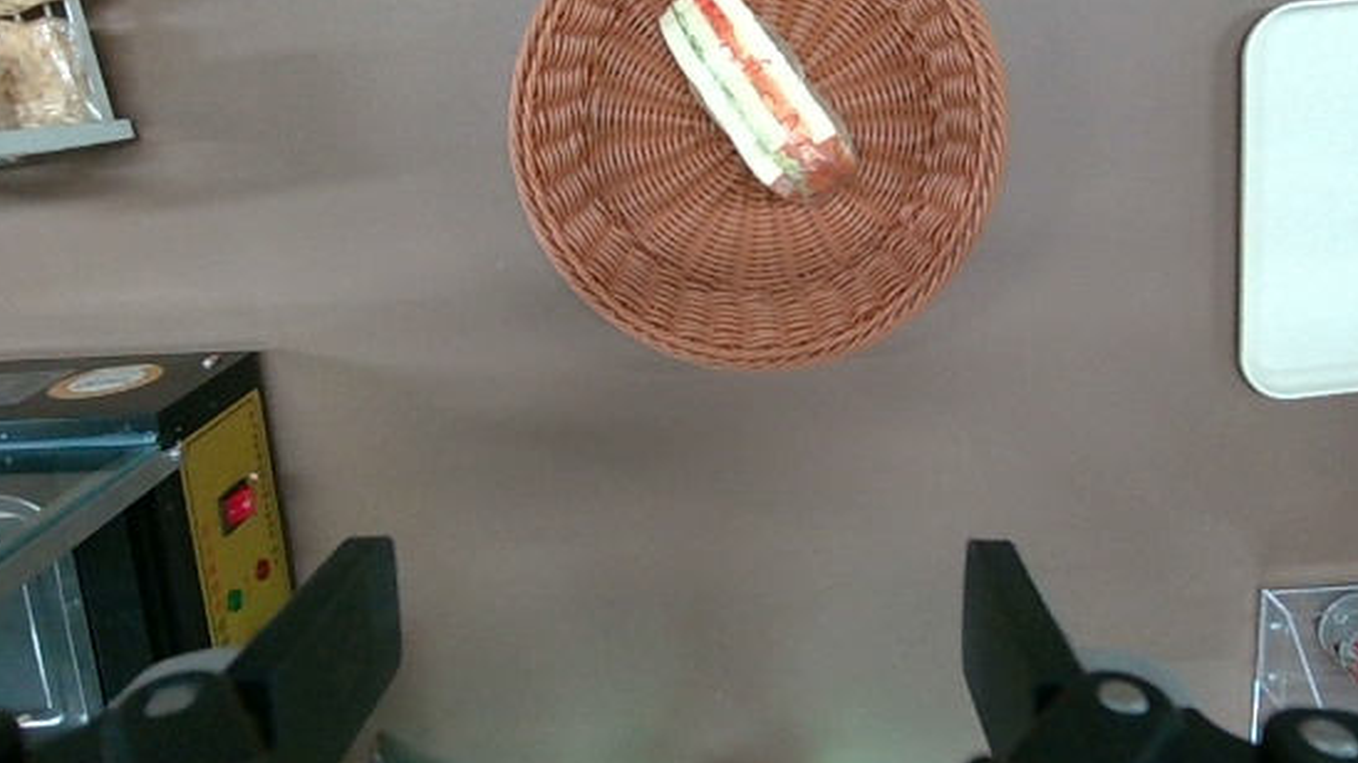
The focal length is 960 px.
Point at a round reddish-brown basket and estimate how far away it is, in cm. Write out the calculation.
Position in the image: (603, 206)
Edge pixels: (511, 120), (1004, 120)
Apparent size = 1004 - 511 = 493 px
True size ≈ 29.0 cm
Distance = focal length · true size / apparent size = 960 · 29.0 / 493 = 56.5 cm
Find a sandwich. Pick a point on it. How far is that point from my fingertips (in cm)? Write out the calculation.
Where the fingertips would meet: pixel (688, 553), depth ≈ 16.3 cm
Sandwich: pixel (754, 82), depth ≈ 51.0 cm
Forward = object depth - fingertip depth = 51.0 - 16.3 = 34.7 cm
Right of the fingertips ≈ 0.9 cm
Down from the fingertips ≈ -13.9 cm
Total distance = √(forward² + right² + down²) = √(34.7² + 0.9² + (-13.9)²) = 37.4 cm
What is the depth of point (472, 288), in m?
0.64
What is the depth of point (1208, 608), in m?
0.70
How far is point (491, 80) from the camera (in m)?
0.61
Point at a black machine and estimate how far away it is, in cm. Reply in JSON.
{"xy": [137, 481], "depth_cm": 50.7}
